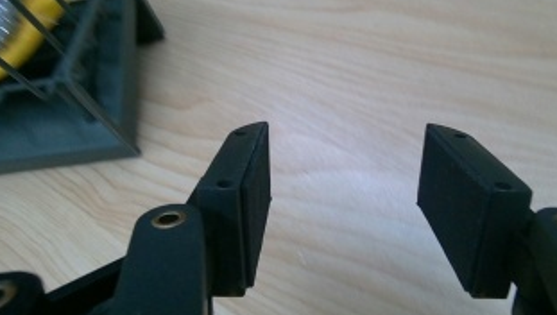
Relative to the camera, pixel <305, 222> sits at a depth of 17.5 centimeters.
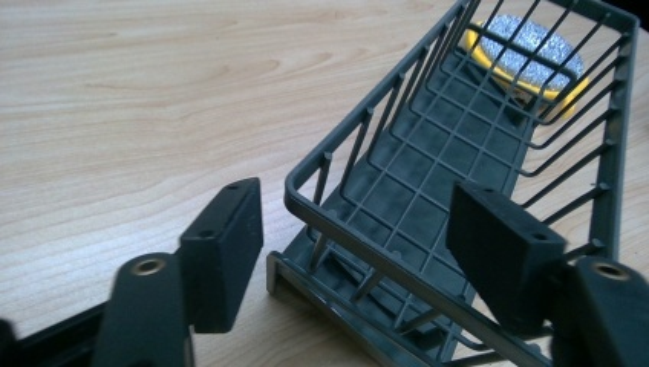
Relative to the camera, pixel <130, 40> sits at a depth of 26.5 centimeters.
